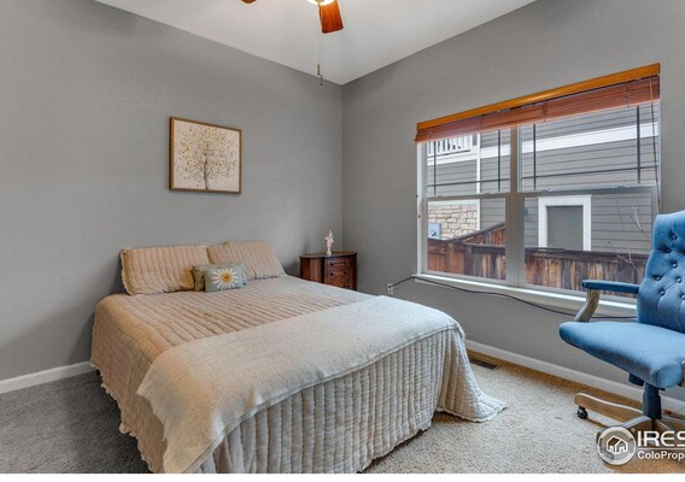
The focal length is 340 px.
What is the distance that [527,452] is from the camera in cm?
159

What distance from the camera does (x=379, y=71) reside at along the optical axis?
3.56 meters

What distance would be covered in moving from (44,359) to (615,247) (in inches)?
157

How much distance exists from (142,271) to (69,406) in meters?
0.89

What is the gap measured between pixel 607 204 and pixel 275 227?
2.81 meters

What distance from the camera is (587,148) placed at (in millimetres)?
2329

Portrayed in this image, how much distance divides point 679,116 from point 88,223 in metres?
3.89

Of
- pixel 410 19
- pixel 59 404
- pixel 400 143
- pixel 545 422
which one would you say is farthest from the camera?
pixel 400 143

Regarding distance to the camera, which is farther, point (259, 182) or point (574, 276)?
point (259, 182)

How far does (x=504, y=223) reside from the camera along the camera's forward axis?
2748 mm

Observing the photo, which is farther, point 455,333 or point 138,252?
point 138,252

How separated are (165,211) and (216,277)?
786 mm

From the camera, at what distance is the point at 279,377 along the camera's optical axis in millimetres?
1251

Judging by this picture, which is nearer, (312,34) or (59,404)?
(59,404)

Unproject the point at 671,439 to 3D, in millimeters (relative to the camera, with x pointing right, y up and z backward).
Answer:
(1538, -925, -1551)

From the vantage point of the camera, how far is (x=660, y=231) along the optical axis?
70.5 inches

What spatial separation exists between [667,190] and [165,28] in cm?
377

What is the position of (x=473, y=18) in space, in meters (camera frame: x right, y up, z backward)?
(1.05, 1.77, -2.61)

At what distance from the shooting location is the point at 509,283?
106 inches

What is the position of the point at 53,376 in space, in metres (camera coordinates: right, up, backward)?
(-2.00, -0.94, -2.52)

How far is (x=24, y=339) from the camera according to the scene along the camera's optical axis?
95.6 inches

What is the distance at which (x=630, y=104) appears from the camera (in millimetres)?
2000

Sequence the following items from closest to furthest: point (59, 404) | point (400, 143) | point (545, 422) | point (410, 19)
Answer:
1. point (545, 422)
2. point (59, 404)
3. point (410, 19)
4. point (400, 143)
